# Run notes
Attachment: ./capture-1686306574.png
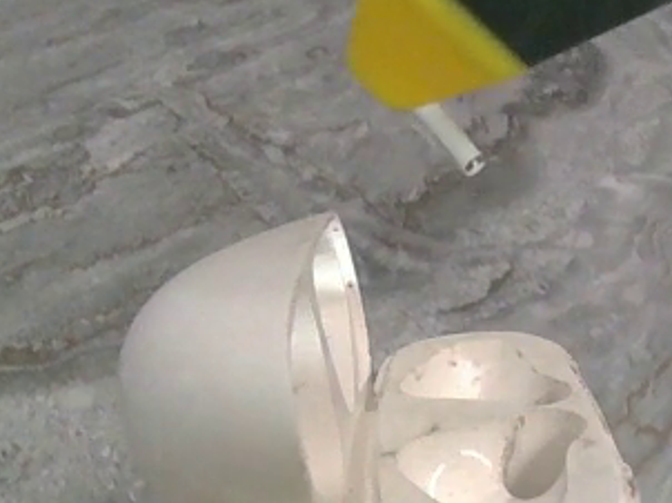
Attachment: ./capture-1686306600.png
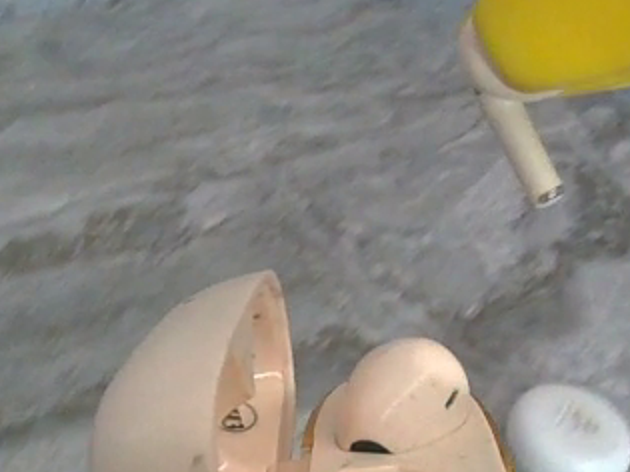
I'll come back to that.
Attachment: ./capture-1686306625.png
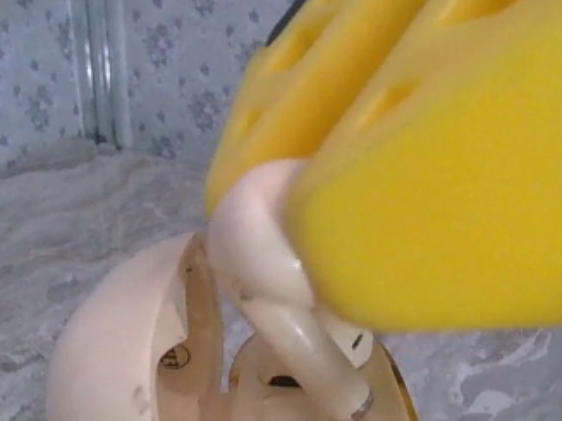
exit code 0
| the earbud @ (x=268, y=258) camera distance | 6.1 centimeters |
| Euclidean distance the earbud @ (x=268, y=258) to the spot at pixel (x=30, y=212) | 59.1 centimeters |
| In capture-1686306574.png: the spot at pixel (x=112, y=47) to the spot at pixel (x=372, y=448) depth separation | 44.0 centimeters |
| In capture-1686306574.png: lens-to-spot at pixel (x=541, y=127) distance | 42.3 centimeters |
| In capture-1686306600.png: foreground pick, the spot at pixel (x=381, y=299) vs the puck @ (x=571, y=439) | the puck @ (x=571, y=439) |
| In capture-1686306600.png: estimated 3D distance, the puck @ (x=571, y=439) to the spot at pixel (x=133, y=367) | 24.8 centimeters |
